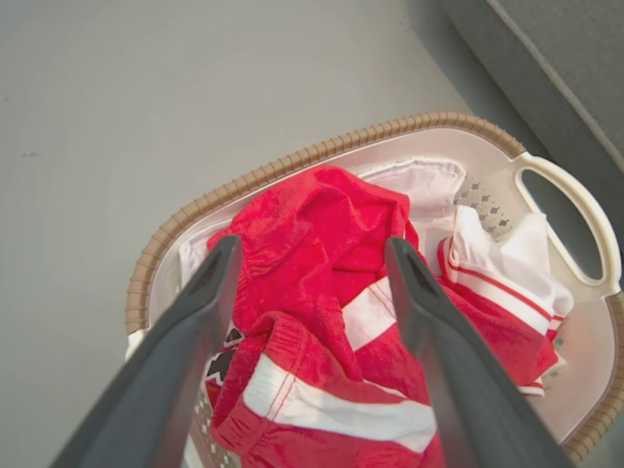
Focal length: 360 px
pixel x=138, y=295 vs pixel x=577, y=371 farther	Pixel x=577, y=371
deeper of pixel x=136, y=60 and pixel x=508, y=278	Pixel x=136, y=60
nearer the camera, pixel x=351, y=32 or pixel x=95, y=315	Pixel x=95, y=315
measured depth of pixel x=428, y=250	30.6 cm
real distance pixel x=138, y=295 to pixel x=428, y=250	22.3 cm
